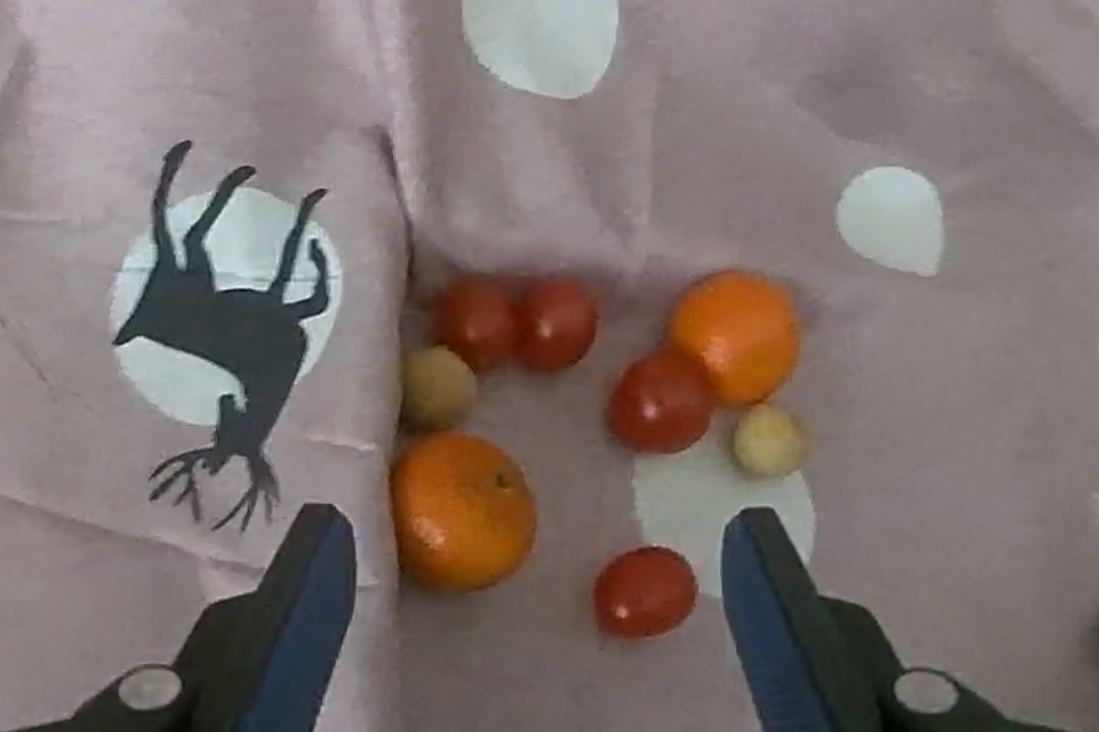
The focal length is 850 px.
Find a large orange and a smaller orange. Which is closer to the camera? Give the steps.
Large orange: at (465, 522), depth ~ 20.0 cm
Smaller orange: at (735, 323), depth ~ 26.8 cm
Comparison: 20.0 < 26.8
Closer: large orange
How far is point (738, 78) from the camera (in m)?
0.327
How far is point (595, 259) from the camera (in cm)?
27.4
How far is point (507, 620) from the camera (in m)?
0.220
